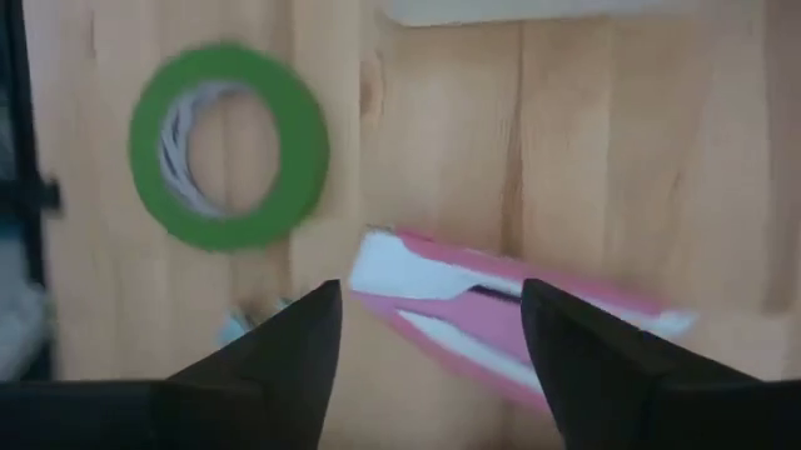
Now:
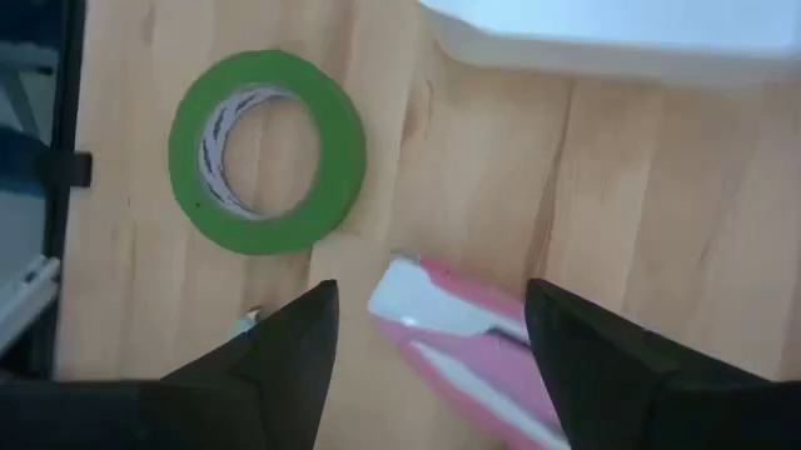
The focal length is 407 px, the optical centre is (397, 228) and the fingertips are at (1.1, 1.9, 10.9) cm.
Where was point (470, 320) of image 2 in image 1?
[451, 282]
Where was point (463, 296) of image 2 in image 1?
[442, 260]
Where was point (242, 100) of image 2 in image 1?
[194, 100]
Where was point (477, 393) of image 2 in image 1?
[468, 351]
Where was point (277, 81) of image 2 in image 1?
[224, 74]
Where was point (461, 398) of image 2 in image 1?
[452, 357]
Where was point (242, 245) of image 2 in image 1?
[218, 244]
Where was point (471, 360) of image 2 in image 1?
[457, 321]
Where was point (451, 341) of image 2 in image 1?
[435, 306]
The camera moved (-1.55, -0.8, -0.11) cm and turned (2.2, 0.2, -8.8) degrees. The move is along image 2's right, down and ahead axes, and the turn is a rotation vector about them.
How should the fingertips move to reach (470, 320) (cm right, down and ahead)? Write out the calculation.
In image 1: (451, 282)
Lens distortion: small
Without the rotation = (451, 282) rotated by (-2.2, -0.2, 8.8) degrees = (440, 305)
Disparity in x = 440 - 470 = -30 px
Pixels from centre = 440 - 397 = 43 px
Depth = (focal length × move right - pixels from centre × move ahead) / disparity = (407 × (-1.55) - 43 × (-0.11)) / (-30) = (-630.85 - (-4.73)) / (-30) = -626.12 / (-30) = 20.9 cm
Right of the camera = (x - centre x) × depth / focal length = (470 - 397) × 20.9 / 407 = 3.7 cm
Down from the camera = (y - centre y) × depth / focal length = (320 - 228) × 20.9 / 407 = 4.7 cm
Offset = (right, down, depth) - fingertips = (3.7, 4.7, 20.9) - (1.1, 1.9, 10.9) = (2.6, 2.8, 10.0) cm
Is that point where the fingertips would close? no
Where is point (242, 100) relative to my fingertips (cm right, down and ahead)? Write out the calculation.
In image 1: (194, 100)
Lens distortion: small
Without the rotation = (194, 100) rotated by (-2.2, -0.2, 8.8) degrees = (215, 88)
Disparity in x = 215 - 242 = -27 px
Pixels from centre = 215 - 397 = -182 px
Depth = (focal length × move right - pixels from centre × move ahead) / disparity = (407 × (-1.55) - (-182) × (-0.11)) / (-27) = (-630.85 - 20.02) / (-27) = -650.87 / (-27) = 24.1 cm
Right of the camera = (x - centre x) × depth / focal length = (242 - 397) × 24.1 / 407 = -9.2 cm
Down from the camera = (y - centre y) × depth / focal length = (100 - 228) × 24.1 / 407 = -7.6 cm
Offset = (right, down, depth) - fingertips = (-9.2, -7.6, 24.1) - (1.1, 1.9, 10.9) = (-10.3, -9.5, 13.2) cm
Is that point where the fingertips would close? no
